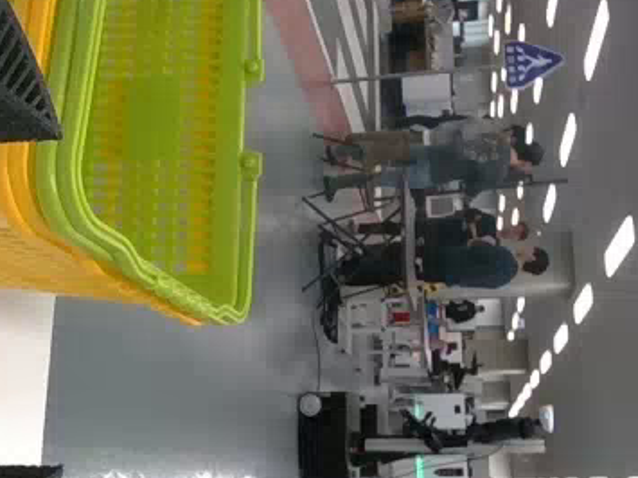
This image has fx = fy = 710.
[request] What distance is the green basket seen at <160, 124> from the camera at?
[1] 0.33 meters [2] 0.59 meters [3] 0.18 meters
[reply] [2]
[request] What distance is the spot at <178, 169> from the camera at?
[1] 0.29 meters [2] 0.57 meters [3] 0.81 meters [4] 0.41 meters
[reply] [2]
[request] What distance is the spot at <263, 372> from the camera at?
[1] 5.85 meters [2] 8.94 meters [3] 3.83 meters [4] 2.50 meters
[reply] [3]
